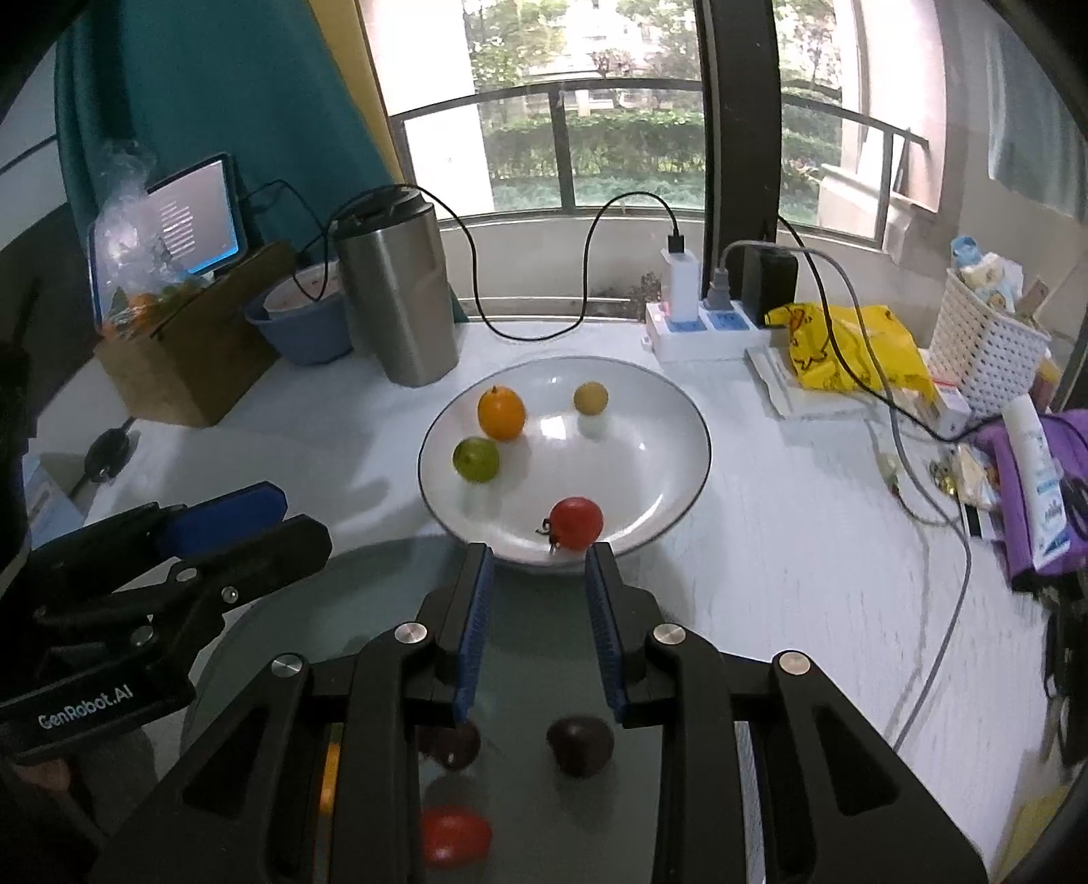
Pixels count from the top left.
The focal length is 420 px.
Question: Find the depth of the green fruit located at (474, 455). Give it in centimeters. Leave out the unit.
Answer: 24.9

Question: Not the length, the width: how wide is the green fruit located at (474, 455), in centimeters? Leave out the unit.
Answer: 2.8

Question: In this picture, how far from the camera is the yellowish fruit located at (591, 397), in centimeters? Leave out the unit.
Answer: 28.8

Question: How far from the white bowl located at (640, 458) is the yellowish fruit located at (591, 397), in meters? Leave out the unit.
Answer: 0.057

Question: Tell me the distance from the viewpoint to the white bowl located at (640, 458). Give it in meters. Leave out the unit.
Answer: 0.262

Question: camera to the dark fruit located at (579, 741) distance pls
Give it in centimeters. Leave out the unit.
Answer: 13.0

